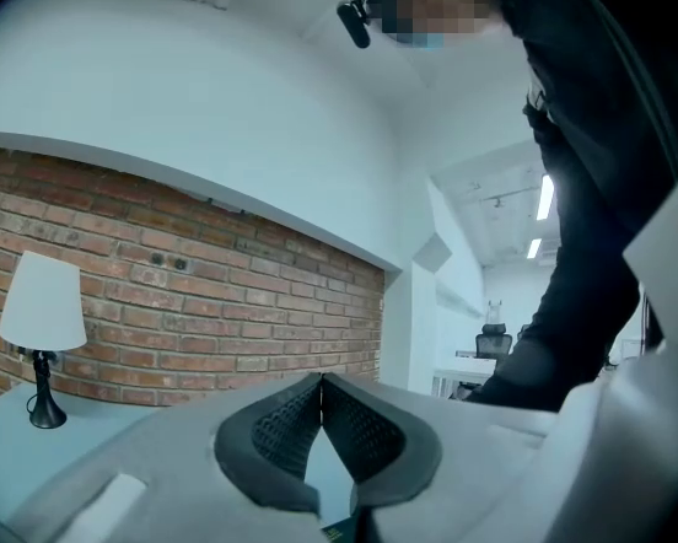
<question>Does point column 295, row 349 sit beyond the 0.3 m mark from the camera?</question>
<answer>Yes</answer>
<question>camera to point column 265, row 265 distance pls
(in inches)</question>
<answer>25.7 in</answer>
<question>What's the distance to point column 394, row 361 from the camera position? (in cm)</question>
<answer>99.1 cm</answer>
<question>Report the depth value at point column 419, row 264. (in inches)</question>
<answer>45.6 in</answer>
